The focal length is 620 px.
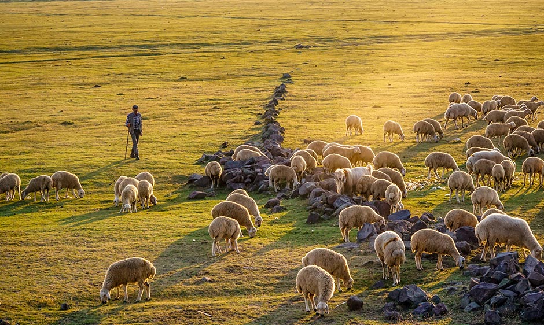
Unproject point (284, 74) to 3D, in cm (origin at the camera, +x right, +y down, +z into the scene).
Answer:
(114, -811, 5697)

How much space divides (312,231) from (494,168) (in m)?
7.62

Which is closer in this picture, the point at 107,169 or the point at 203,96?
the point at 107,169

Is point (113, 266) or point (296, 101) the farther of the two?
point (296, 101)

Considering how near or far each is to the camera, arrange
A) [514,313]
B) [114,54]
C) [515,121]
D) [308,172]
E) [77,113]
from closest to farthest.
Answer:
[514,313] < [308,172] < [515,121] < [77,113] < [114,54]

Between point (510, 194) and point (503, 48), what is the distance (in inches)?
2186

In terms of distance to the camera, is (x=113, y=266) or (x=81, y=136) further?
(x=81, y=136)

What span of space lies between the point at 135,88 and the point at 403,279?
41.7 metres

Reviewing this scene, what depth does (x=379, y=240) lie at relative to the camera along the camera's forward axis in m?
14.5

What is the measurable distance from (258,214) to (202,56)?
58.2 metres

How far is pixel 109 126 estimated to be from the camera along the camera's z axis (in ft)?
122

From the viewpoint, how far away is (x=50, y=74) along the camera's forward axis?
61781 millimetres

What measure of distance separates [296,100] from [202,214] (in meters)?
24.9

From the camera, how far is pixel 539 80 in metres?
48.6

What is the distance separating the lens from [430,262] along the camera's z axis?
1548 cm

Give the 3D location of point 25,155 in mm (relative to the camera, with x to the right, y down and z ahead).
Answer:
(-11768, -317, 29547)

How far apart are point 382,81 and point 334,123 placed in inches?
691

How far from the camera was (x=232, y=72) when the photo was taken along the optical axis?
6084cm

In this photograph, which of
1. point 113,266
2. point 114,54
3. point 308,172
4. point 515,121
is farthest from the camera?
point 114,54

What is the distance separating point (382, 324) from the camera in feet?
39.6

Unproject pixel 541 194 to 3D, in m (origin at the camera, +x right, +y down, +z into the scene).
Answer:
(9.29, 1.09, 21.38)

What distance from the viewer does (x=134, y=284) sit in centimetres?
1469

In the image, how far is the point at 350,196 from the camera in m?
21.3
